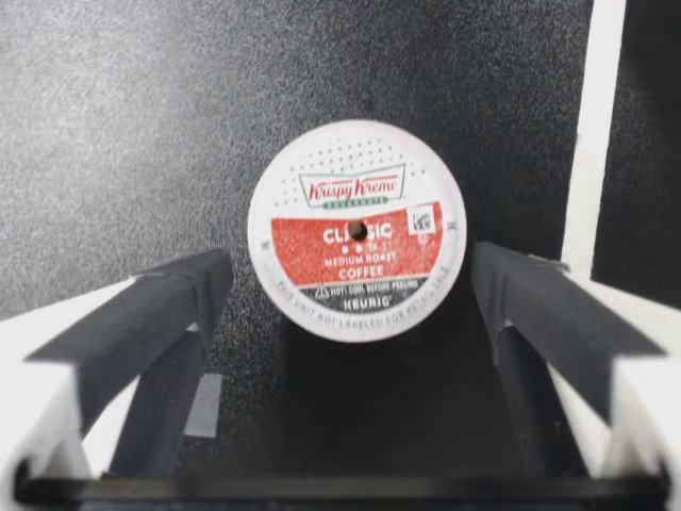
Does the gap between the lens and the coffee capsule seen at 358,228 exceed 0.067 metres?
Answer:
yep
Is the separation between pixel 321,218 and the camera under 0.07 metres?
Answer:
nope
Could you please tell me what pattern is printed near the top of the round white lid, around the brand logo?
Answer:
Small dots
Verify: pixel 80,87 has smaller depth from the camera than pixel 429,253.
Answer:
nope
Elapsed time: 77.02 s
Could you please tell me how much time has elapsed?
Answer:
77.02 s
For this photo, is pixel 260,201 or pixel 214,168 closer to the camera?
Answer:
pixel 260,201
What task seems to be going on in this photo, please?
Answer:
Gripping a coffee pod
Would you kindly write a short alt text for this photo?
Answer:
A Krispy Kreme Classic coffee pod sits between two gripper fingers above a dark surface.
